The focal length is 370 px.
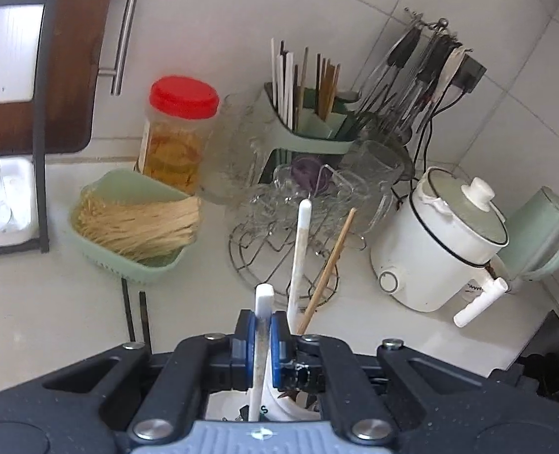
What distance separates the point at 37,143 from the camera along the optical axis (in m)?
0.284

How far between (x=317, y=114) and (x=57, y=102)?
38.9 centimetres

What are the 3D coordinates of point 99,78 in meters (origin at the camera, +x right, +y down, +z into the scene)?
(-0.236, -0.198, 0.419)

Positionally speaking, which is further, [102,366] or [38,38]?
[38,38]

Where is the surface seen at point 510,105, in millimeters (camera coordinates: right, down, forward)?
(726, -383, 950)

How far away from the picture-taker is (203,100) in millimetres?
438

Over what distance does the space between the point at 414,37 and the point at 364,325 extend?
1.595ft

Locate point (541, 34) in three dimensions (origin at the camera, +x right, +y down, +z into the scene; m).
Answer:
(0.813, -0.595, 0.806)

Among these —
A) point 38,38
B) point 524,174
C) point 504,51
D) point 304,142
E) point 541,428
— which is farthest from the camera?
point 524,174

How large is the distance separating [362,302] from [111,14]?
52.2 centimetres

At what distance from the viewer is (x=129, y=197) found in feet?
1.472

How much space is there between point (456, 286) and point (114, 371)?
565 millimetres

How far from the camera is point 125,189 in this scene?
443mm

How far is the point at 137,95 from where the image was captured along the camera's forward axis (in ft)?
1.576

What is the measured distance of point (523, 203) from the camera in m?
0.961

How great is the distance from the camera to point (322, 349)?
101 millimetres

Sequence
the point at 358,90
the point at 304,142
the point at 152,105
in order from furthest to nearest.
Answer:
the point at 358,90 > the point at 304,142 > the point at 152,105

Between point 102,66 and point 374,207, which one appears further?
point 374,207

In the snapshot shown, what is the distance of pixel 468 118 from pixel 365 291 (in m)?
0.716

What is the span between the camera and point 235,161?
0.529 meters

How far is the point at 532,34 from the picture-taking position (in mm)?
790

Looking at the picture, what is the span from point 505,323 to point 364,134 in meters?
0.503
